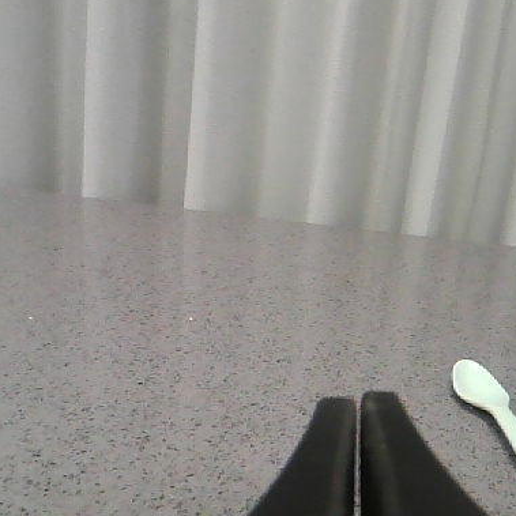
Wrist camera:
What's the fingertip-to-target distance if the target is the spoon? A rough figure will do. 12 inches
